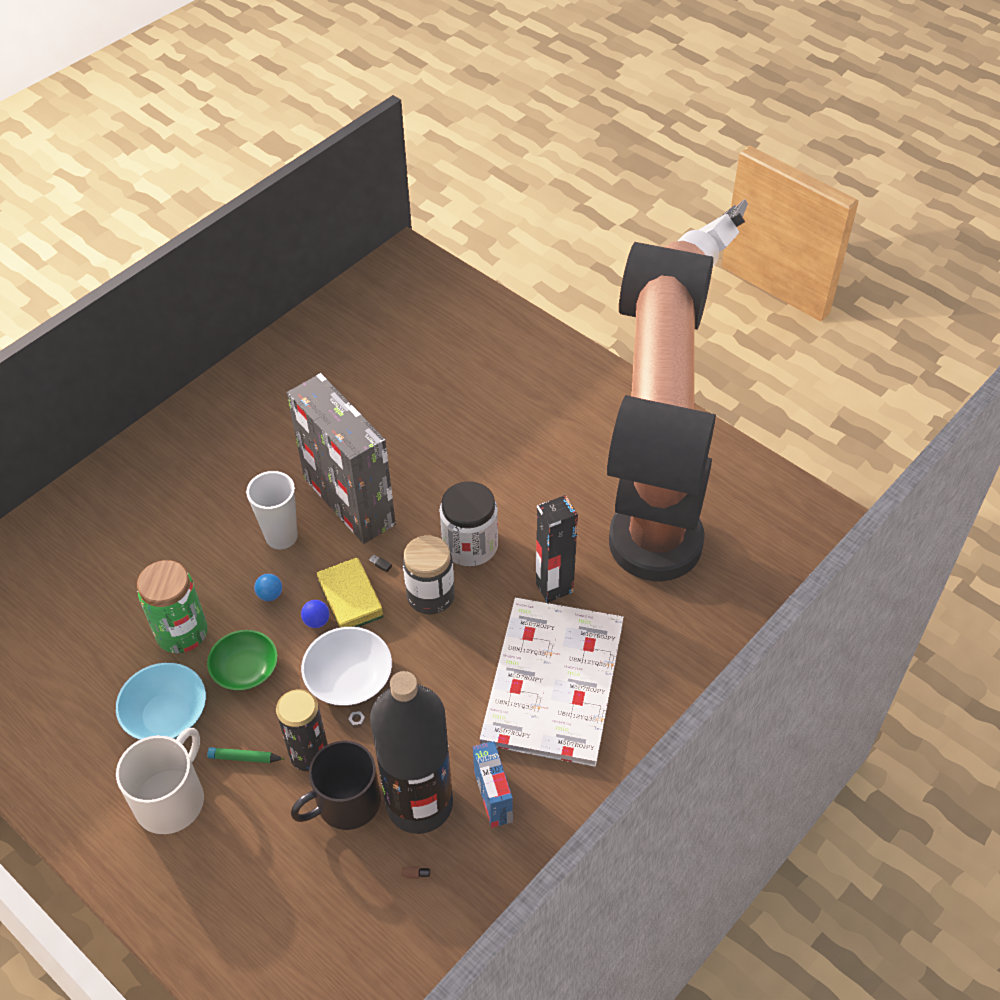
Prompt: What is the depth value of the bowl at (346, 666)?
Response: 1.86 m

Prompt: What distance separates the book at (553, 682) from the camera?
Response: 1.83 m

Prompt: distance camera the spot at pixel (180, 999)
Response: 1.59 m

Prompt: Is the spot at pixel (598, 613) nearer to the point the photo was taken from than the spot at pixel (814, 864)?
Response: Yep

